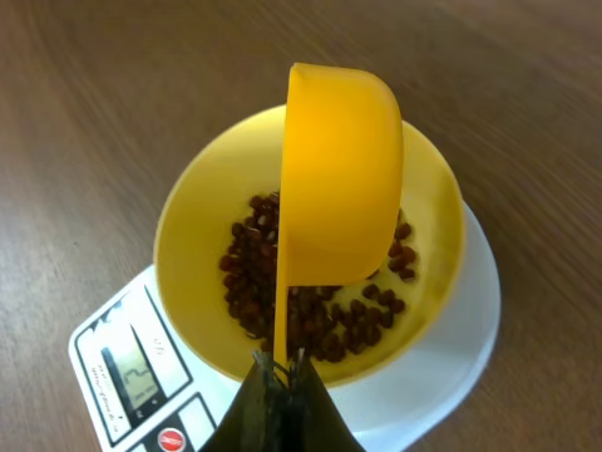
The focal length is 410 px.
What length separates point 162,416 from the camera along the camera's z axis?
0.656ft

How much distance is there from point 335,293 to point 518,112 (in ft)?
0.559

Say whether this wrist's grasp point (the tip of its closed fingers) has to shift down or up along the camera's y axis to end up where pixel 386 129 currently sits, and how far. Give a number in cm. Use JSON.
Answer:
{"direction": "up", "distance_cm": 6.1}

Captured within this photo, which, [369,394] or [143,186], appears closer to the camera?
[369,394]

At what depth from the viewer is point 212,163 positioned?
184mm

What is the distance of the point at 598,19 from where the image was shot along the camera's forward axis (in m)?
0.272

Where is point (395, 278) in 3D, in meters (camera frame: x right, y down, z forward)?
(0.041, 0.023, 0.180)

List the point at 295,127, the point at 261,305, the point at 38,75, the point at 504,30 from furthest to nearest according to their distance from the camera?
the point at 38,75 → the point at 504,30 → the point at 261,305 → the point at 295,127

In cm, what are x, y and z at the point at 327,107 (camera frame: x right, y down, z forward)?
(0.7, -3.2, 11.0)

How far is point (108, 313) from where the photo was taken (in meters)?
0.232

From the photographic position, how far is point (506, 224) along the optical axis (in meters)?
0.225

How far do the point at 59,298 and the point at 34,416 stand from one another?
0.072 meters

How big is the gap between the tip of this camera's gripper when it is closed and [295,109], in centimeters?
6.7

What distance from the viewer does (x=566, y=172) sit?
0.757 feet

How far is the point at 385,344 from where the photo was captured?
16.0 cm

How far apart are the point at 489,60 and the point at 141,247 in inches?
10.49

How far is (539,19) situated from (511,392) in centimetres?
24.7

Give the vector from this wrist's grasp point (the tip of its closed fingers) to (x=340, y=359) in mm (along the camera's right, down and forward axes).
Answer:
(19, 21, 74)

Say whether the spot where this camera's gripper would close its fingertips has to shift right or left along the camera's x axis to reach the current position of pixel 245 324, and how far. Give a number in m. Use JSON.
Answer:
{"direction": "left", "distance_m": 0.022}

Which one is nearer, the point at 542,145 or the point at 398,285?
the point at 398,285

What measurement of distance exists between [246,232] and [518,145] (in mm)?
170

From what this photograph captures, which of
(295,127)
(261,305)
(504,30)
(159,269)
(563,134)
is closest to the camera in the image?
(295,127)

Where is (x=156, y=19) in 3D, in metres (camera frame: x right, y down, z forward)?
(-0.139, -0.198, 0.383)

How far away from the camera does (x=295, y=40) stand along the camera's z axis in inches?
12.86

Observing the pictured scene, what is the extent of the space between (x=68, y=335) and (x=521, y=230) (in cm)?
27.7

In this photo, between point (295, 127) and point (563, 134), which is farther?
point (563, 134)

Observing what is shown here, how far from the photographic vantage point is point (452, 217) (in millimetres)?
147
